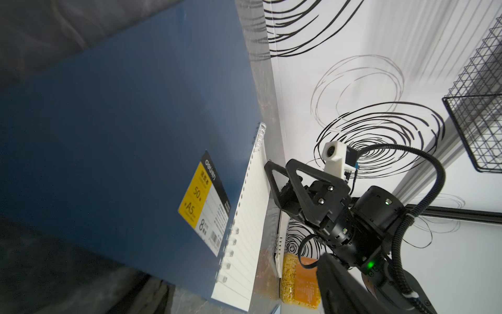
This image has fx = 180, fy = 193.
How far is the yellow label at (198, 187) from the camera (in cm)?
12.2
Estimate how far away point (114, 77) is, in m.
0.07
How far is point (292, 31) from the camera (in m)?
0.34
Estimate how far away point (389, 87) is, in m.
0.38
